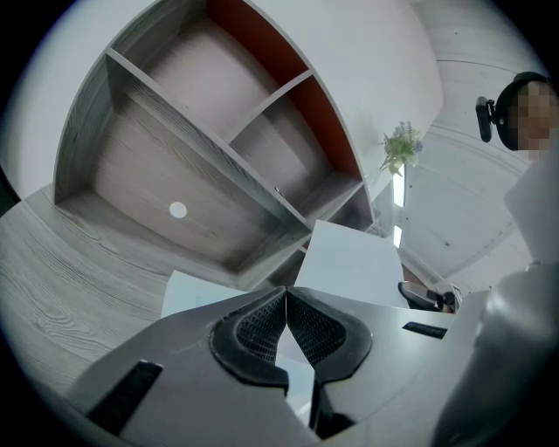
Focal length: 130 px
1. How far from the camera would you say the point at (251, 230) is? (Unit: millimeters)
450
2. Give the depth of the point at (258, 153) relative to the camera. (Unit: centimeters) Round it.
33
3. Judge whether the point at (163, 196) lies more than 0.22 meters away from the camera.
Yes
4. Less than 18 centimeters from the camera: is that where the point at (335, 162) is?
No
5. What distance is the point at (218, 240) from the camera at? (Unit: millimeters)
424
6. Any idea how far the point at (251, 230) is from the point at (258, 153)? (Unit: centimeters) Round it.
25
